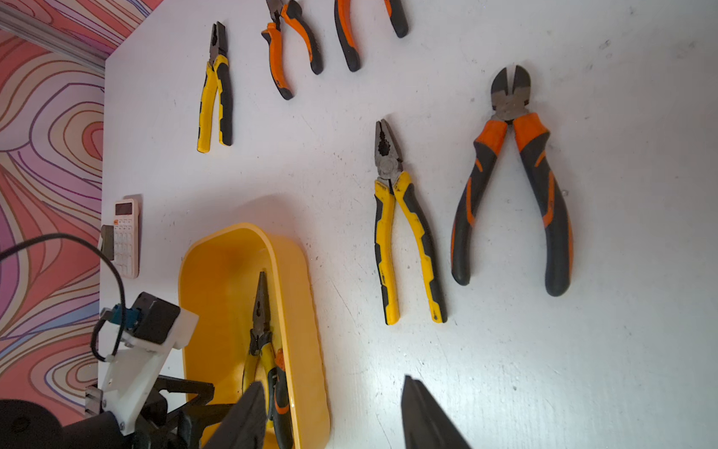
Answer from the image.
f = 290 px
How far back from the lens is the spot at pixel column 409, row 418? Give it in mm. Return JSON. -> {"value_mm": 87}
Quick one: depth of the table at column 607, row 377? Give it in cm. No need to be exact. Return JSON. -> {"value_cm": 20}
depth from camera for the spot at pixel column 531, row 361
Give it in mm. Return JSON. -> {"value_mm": 218}
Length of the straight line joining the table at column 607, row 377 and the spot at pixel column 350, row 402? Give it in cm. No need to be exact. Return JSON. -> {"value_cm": 20}
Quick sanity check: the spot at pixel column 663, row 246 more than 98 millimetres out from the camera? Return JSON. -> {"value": true}
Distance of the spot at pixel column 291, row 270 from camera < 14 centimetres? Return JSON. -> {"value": false}
